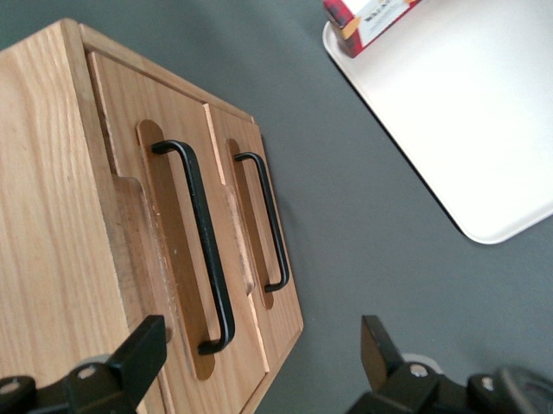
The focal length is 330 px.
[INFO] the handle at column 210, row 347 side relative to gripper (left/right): Left.
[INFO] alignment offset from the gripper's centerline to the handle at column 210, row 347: Left by 4.5 cm; down by 6.6 cm.
